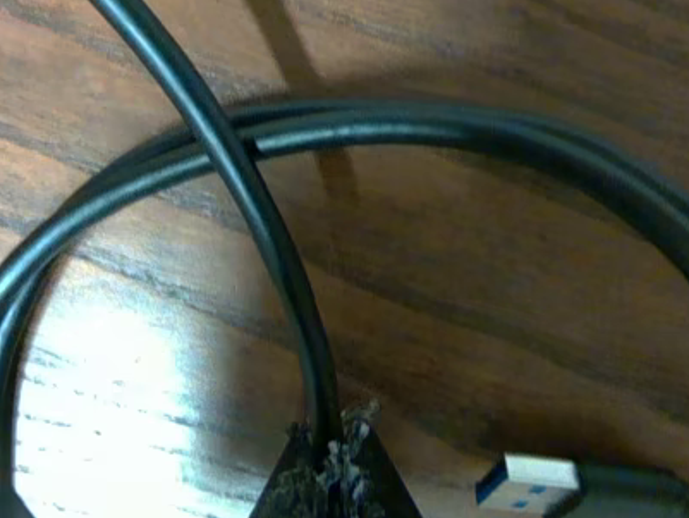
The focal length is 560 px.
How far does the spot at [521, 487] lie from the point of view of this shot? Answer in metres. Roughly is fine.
0.09 m
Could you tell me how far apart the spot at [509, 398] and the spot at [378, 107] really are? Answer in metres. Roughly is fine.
0.05 m
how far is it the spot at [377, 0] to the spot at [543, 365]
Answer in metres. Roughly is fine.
0.07 m
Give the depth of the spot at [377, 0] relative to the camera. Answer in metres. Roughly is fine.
0.09 m
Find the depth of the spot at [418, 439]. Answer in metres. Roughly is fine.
0.10 m
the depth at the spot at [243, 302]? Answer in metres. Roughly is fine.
0.09 m
